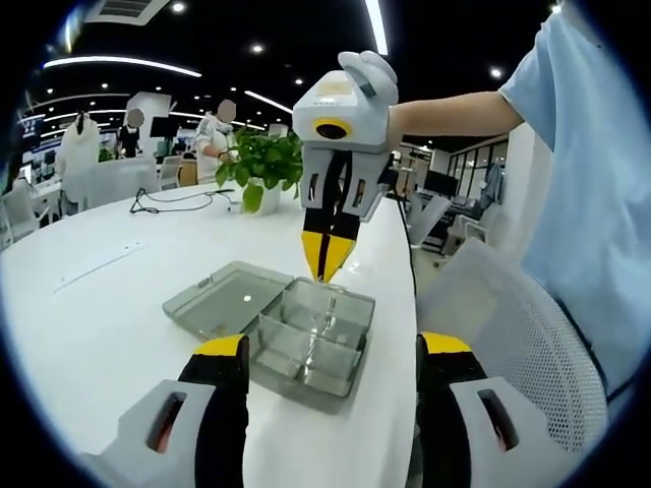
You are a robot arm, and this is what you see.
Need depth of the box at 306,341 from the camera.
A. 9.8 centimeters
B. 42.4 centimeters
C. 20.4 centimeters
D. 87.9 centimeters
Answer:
C
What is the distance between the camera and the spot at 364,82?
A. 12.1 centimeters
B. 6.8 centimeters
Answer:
A
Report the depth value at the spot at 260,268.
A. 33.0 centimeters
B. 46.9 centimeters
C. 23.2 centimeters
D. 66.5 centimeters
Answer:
A
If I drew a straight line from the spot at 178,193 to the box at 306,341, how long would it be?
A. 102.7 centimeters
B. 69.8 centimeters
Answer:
A
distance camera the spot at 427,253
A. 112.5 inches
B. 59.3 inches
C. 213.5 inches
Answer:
A
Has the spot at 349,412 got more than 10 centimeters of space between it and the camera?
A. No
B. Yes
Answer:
B
